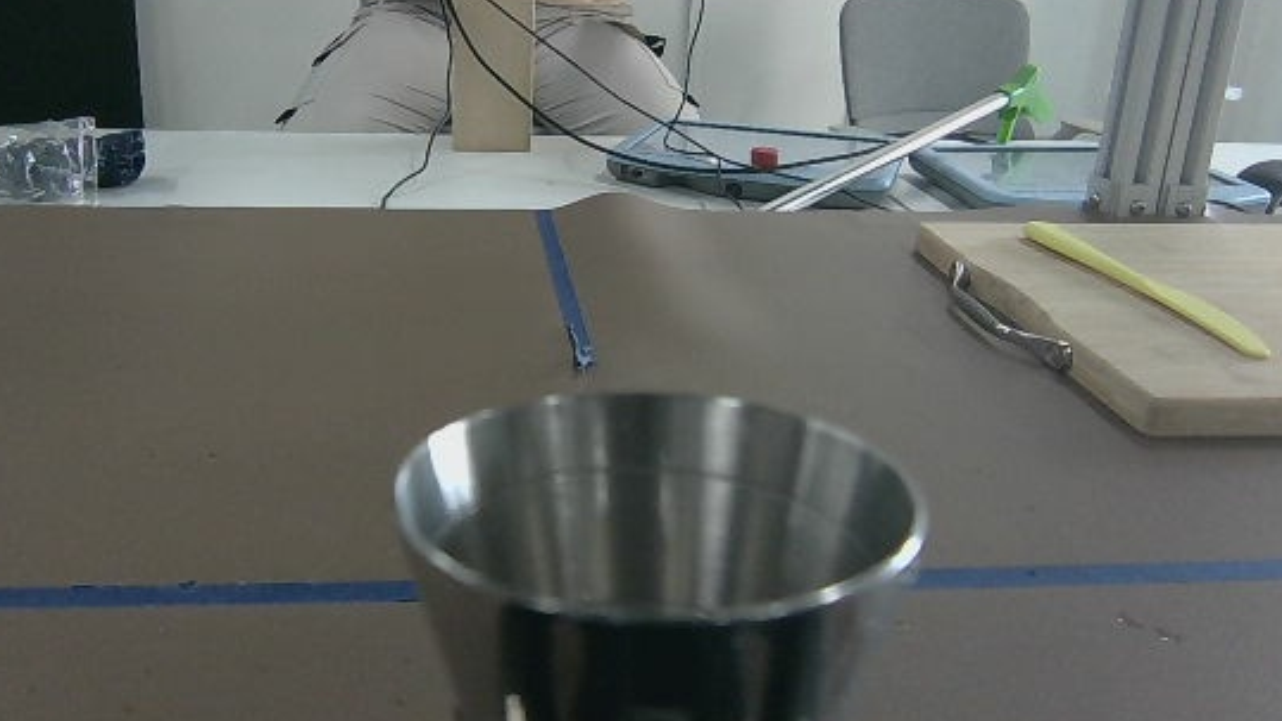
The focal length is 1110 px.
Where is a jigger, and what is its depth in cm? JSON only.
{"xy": [660, 653], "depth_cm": 18.1}
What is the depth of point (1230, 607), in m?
0.33
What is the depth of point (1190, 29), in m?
0.67
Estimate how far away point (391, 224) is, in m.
0.67
